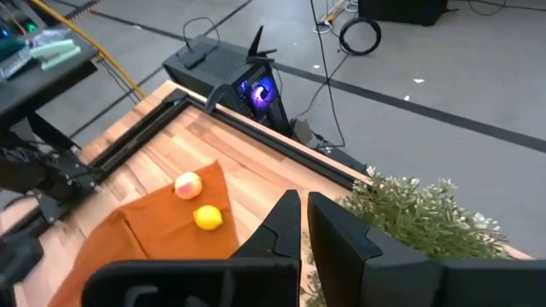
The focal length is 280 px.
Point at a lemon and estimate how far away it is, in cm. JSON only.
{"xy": [207, 214], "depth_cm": 48.8}
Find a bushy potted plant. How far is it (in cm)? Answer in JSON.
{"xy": [418, 214], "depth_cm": 22.5}
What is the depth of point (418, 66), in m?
1.77
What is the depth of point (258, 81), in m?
1.18
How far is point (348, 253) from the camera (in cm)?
6.4
